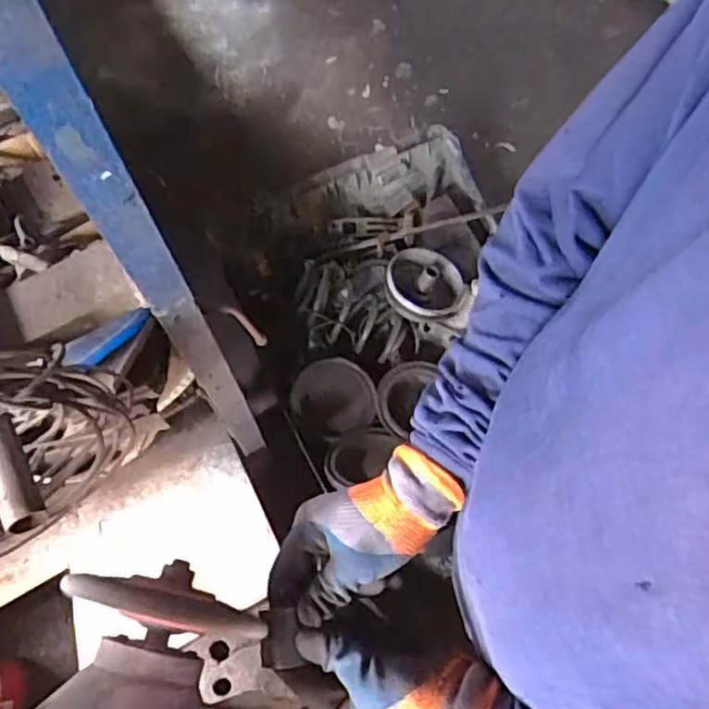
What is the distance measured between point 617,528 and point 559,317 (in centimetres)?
17.0

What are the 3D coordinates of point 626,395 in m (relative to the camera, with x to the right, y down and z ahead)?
(0.136, 0.021, 0.327)

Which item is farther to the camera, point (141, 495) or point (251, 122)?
point (251, 122)

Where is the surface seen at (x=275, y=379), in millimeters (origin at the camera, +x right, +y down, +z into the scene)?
(-193, 60, 1603)

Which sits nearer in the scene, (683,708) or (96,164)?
(683,708)

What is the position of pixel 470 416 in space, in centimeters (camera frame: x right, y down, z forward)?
(8.4, 4.5, 47.3)

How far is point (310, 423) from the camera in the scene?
4.868 ft

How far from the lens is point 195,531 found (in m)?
1.342

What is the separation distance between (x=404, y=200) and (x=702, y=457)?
1.538m

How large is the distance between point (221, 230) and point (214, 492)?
828mm

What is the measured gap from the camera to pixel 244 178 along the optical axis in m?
1.877

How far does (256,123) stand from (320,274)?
2.067ft

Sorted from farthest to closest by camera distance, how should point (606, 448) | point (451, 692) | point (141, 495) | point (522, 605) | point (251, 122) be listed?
1. point (251, 122)
2. point (141, 495)
3. point (451, 692)
4. point (522, 605)
5. point (606, 448)

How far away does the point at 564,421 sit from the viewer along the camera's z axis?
0.380 meters

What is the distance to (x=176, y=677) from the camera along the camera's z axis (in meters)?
0.404

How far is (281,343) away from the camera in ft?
5.226

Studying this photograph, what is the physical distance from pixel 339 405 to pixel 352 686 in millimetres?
1074

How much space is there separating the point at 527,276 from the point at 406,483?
17.4cm

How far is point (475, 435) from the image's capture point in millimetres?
471

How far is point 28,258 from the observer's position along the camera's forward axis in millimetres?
1122

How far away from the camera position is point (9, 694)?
4.196 ft

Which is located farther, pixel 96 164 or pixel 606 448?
pixel 96 164

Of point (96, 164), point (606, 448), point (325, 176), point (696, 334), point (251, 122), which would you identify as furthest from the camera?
point (251, 122)
